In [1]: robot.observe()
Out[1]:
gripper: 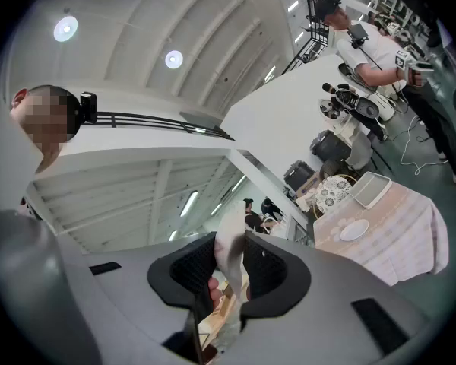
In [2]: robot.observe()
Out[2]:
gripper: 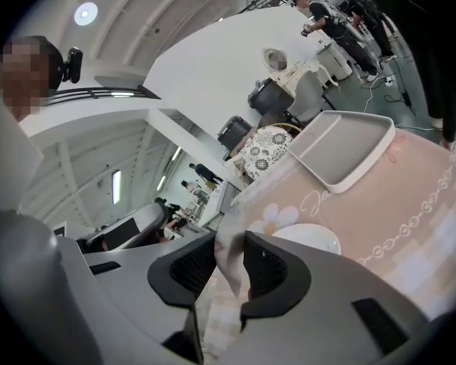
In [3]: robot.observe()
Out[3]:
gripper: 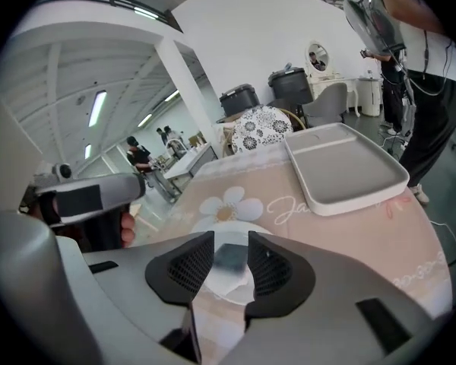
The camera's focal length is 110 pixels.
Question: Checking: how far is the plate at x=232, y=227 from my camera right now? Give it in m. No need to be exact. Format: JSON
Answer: {"result_m": 0.2}

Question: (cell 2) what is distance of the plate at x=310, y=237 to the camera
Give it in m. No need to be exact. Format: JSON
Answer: {"result_m": 0.2}

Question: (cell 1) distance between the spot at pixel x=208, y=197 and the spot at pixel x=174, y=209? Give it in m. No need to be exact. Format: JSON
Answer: {"result_m": 1.5}

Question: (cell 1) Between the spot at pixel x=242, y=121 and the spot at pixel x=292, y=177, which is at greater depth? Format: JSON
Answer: {"result": "spot at pixel x=242, y=121"}

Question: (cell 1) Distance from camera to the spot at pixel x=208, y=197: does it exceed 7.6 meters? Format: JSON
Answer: {"result": false}

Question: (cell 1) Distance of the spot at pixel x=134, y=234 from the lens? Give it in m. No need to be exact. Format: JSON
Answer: {"result_m": 2.5}

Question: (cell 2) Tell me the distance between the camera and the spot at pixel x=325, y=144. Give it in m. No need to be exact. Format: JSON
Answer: {"result_m": 0.3}

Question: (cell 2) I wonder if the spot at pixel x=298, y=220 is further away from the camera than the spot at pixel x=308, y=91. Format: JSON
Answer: {"result": false}

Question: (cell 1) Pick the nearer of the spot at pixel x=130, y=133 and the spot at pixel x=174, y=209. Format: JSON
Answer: {"result": "spot at pixel x=130, y=133"}

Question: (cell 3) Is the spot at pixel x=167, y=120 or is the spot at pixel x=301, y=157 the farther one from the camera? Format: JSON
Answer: {"result": "spot at pixel x=167, y=120"}

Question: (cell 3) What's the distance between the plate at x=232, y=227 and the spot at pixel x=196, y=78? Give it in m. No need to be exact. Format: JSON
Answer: {"result_m": 4.7}

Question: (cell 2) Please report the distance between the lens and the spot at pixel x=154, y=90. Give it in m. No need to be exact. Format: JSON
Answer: {"result_m": 2.1}

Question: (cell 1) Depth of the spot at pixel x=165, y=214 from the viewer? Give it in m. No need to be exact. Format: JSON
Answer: {"result_m": 3.0}

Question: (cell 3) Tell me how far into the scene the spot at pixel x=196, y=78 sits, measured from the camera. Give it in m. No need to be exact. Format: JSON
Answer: {"result_m": 3.0}

